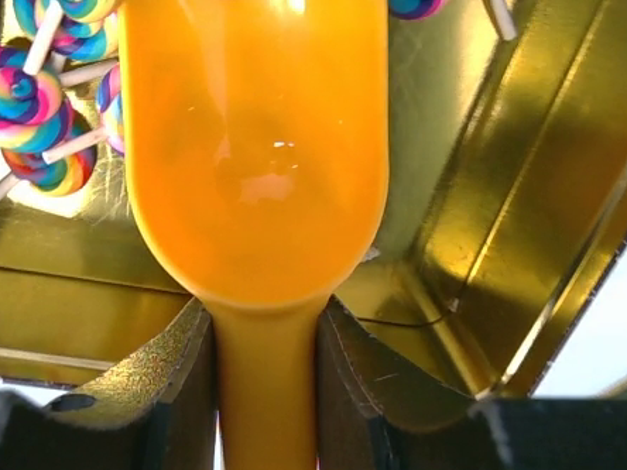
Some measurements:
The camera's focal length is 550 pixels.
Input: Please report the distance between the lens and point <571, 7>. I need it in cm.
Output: 16.2
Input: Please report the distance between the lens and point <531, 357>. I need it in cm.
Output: 16.6
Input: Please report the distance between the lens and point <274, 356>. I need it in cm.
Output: 11.8
